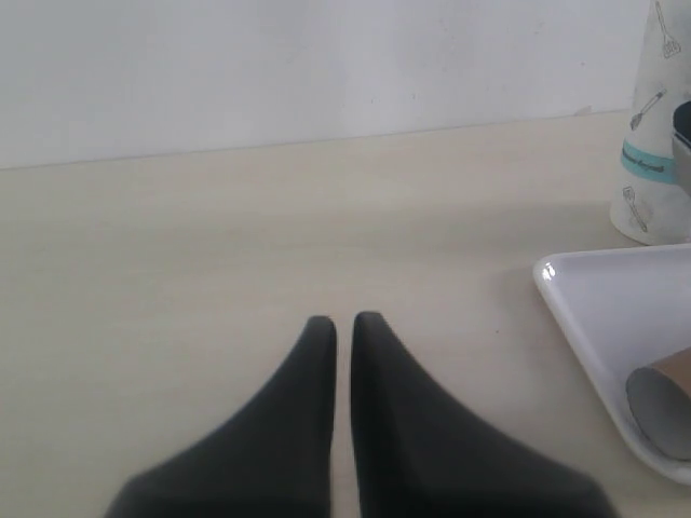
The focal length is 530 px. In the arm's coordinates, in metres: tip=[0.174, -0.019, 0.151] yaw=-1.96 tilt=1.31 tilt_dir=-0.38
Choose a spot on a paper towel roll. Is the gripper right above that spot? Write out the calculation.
Paper towel roll: at (656, 140)
Spot straight below the gripper: below the picture
Offset right in the picture ≈ 0.230 m
Offset up in the picture ≈ 0.289 m
Picture right, in the arm's axes = (cos(yaw), sin(yaw)) = (cos(-1.96), sin(-1.96)) = (-0.379, -0.925)
Picture up, in the arm's axes = (-sin(yaw), cos(yaw)) = (0.925, -0.379)
Move = offset right * picture right + offset up * picture up = 0.230 * (-0.379, -0.925) + 0.289 * (0.925, -0.379) = (0.180, -0.322) m
New position = tip + move = (0.174, -0.019) + (0.180, -0.322) = (0.354, -0.341) m
Distance to move = sqrt(0.180^2 + (-0.322)^2) = 0.369 m
Lined up (within 0.02 m)? 0.369 >= 0.02, so no
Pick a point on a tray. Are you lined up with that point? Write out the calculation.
Tray: at (587, 307)
Spot straight below the gripper: below the picture
Offset right in the picture ≈ 0.160 m
Offset up in the picture ≈ 0.193 m
Picture right, in the arm's axes = (cos(yaw), sin(yaw)) = (cos(-1.96), sin(-1.96)) = (-0.379, -0.925)
Picture up, in the arm's axes = (-sin(yaw), cos(yaw)) = (0.925, -0.379)
Move = offset right * picture right + offset up * picture up = 0.160 * (-0.379, -0.925) + 0.193 * (0.925, -0.379) = (0.118, -0.221) m
New position = tip + move = (0.174, -0.019) + (0.118, -0.221) = (0.292, -0.240) m
Distance to move = sqrt(0.118^2 + (-0.221)^2) = 0.251 m
Lined up (within 0.02 m)? 0.251 >= 0.02, so no
